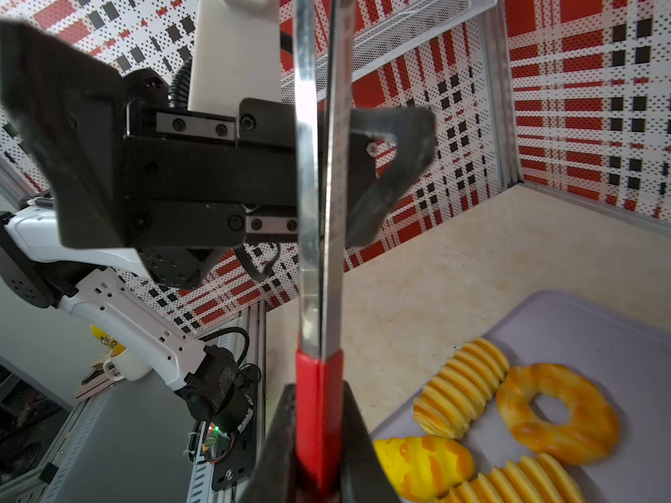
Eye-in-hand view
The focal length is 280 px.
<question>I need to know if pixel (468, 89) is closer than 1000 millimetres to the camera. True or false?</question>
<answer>true</answer>
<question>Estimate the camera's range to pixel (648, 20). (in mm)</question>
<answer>approx. 410 millimetres</answer>
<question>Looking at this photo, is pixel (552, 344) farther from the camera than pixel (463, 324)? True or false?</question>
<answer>false</answer>
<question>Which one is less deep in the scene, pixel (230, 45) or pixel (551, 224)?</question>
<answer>pixel (230, 45)</answer>
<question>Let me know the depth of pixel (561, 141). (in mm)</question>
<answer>approx. 616 millimetres</answer>
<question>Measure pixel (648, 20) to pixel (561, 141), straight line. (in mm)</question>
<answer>approx. 225 millimetres</answer>
